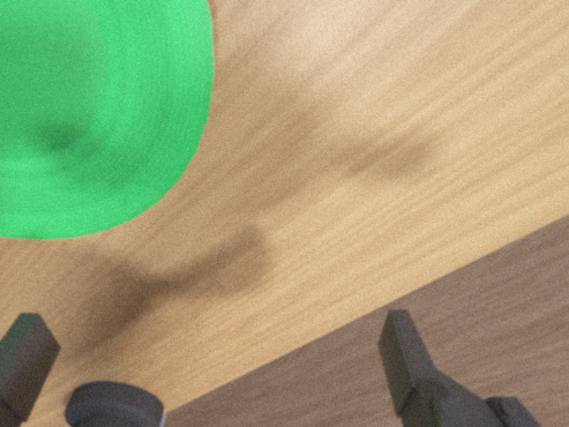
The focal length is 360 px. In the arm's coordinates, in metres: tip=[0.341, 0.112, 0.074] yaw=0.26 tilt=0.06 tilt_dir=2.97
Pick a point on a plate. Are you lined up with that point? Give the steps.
Plate: pixel (49, 61)
Going straight down, the gripper lands at: (244, 169)
Gap right in the picture ~ -0.084 m
Gap up in the picture ~ 0.058 m
Picture right, in the arm's axes = (cos(yaw), sin(yaw)) = (cos(0.26), sin(0.26)) = (0.966, 0.257)
Picture up, in the arm's axes = (-sin(yaw), cos(yaw)) = (-0.257, 0.966)
Move = gap right * picture right + gap up * picture up = -0.084 * (0.966, 0.257) + 0.058 * (-0.257, 0.966) = (-0.096, 0.034) m
Goal = tip + move = (0.341, 0.112) + (-0.096, 0.034) = (0.245, 0.146) m
Distance to move = sqrt((-0.096)**2 + 0.034**2) = 0.102 m
Lined up (within 0.02 m)? 0.102 >= 0.02, so no
